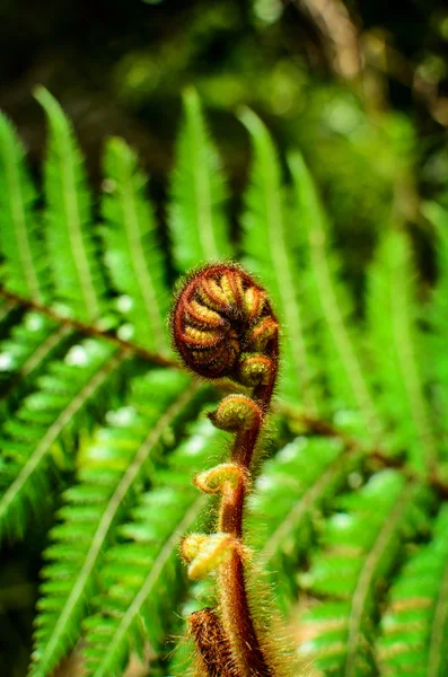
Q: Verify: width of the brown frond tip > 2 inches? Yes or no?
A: No
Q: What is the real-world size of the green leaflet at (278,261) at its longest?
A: 4.0 inches
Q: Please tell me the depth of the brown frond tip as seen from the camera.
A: 8.7 inches
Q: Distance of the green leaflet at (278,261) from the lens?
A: 12.6 inches
